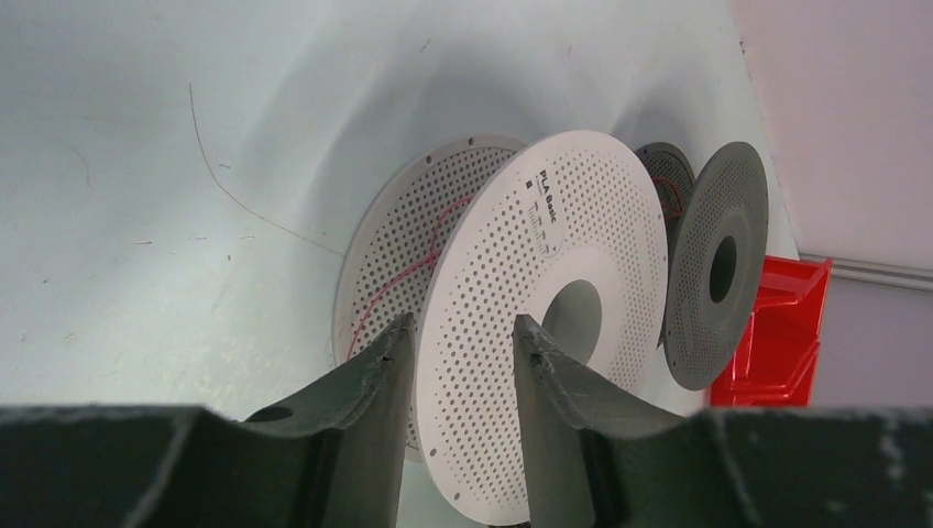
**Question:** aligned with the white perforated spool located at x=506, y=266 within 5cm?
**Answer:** Yes.

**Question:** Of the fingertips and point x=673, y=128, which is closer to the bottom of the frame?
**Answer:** The fingertips are nearer the bottom of the frame than point x=673, y=128.

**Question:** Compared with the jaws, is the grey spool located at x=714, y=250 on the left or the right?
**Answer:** Relative to the end effector, the grey spool located at x=714, y=250 falls on the right.

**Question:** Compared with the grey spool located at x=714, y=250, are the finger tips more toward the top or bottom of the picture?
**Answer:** The finger tips are nearer the bottom of the picture than the grey spool located at x=714, y=250.

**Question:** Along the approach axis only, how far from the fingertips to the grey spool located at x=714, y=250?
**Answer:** The remaining forward travel before the fingers are even with the grey spool located at x=714, y=250 is 6.1in.

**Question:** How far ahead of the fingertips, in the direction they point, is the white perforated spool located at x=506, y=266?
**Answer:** For the fingertips to be even with the white perforated spool located at x=506, y=266, the arm must advance 1.7in.

